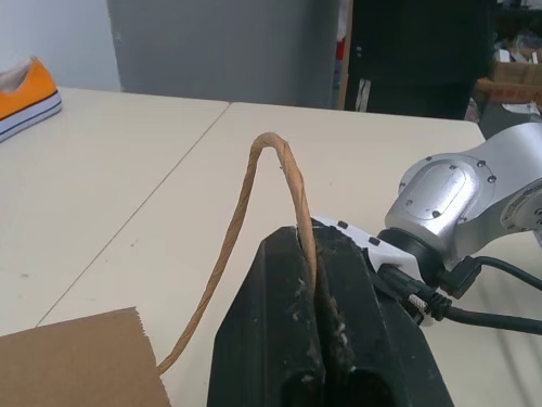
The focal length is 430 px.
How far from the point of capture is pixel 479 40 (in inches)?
35.34

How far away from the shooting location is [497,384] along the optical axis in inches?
10.36

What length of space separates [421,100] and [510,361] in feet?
2.50

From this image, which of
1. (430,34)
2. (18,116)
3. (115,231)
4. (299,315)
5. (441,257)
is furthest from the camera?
(430,34)

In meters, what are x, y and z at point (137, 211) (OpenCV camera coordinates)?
(-0.132, 0.008, 0.422)

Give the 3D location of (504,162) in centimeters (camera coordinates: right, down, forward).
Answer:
(13.5, -2.4, 24.9)

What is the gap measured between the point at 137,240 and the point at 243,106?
0.36 meters

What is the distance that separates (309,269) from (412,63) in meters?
0.94

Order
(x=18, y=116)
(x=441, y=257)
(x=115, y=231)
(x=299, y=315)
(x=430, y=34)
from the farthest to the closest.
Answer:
(x=430, y=34) → (x=18, y=116) → (x=115, y=231) → (x=441, y=257) → (x=299, y=315)

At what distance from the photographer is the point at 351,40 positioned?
3.105 feet

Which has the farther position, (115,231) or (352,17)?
(352,17)

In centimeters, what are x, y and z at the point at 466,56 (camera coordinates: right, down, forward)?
(41.1, -30.8, 90.2)

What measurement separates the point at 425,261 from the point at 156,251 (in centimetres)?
22.8

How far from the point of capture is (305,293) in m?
0.07

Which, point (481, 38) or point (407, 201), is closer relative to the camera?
point (407, 201)

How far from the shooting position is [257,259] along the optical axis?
7.4cm

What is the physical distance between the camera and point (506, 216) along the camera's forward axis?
24.5cm

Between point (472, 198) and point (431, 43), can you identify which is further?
point (431, 43)

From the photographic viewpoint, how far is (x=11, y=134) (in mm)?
565

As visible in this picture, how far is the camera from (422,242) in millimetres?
242

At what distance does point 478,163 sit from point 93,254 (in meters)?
0.30

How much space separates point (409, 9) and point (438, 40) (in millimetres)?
89

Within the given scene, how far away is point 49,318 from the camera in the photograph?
304mm
